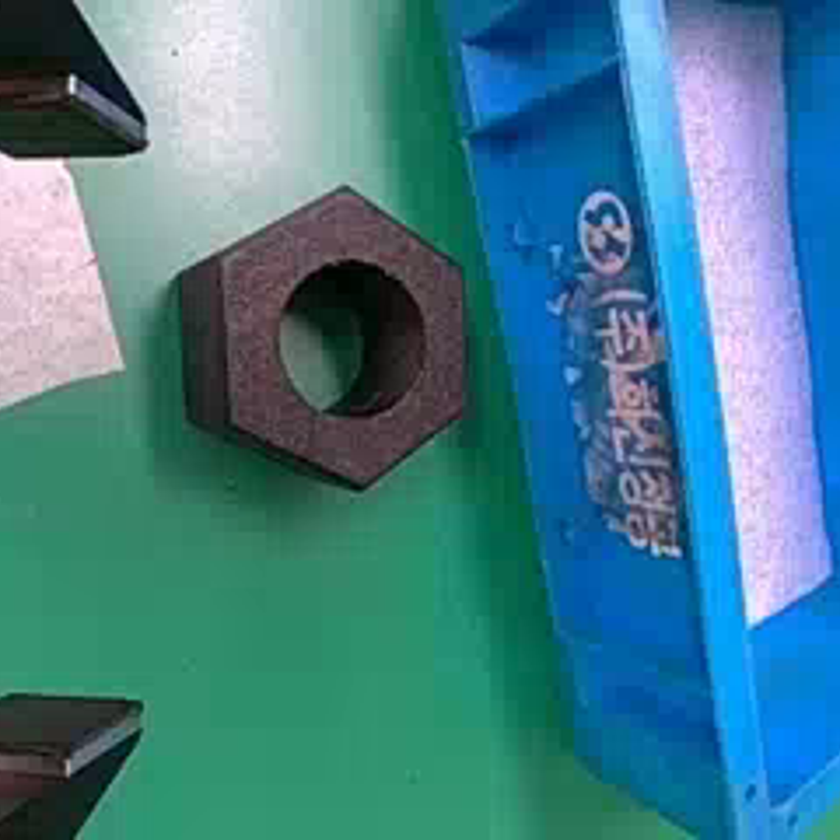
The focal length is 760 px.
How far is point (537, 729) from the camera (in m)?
0.36
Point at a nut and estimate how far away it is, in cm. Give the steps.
Location: (341, 253)
Edge pixels: (322, 197), (322, 477)
Apparent span = 477 − 197 = 280 px
True span ≈ 8.8 cm
Depth = focal length × true span / apparent span = 760 × 8.8 / 280 = 23.9 cm
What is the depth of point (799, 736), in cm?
33.7
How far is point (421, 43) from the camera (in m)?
0.31
